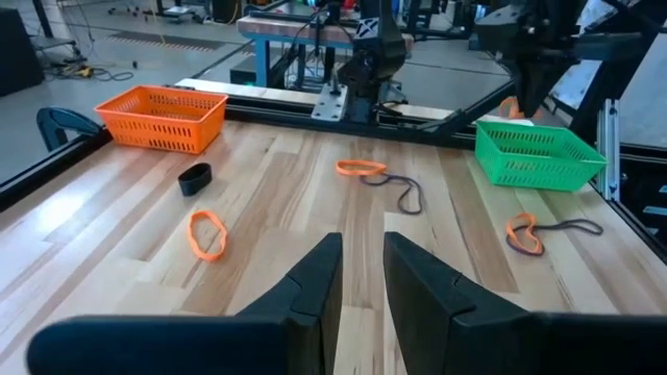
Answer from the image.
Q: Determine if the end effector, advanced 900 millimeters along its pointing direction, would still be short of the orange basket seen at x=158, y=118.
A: No.
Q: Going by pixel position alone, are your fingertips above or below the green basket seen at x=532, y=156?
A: The fingertips appear below the green basket seen at x=532, y=156 in the photo.
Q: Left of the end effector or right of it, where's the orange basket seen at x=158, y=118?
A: Pretty sure it's left.
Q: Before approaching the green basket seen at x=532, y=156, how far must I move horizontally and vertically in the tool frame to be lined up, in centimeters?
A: Shift 25.0 centimeters right and 5.5 centimeters down.
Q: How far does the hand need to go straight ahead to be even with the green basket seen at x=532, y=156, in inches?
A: 13.4 inches from the fingertips.
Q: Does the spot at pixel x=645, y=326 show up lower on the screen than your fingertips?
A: Yes.
